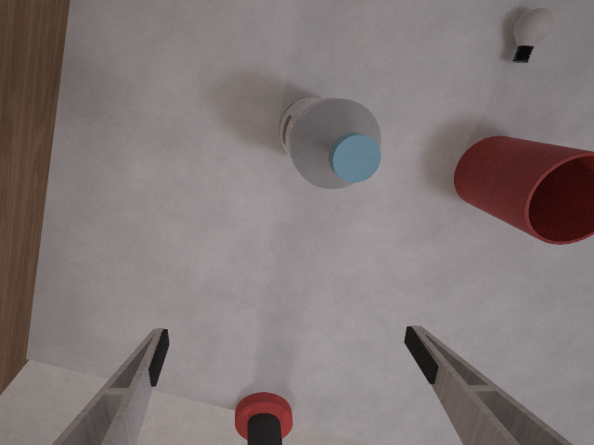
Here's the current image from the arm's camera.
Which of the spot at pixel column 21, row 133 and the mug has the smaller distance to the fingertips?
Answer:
spot at pixel column 21, row 133
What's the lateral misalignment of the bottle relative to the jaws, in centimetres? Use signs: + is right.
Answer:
3.8
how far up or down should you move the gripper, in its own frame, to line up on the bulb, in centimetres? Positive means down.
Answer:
-12.6
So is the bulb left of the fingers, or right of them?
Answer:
right
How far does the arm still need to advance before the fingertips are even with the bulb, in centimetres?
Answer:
28.1
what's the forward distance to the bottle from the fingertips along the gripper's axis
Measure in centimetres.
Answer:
15.7
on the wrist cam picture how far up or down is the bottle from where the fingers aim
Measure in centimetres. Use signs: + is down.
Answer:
-4.3
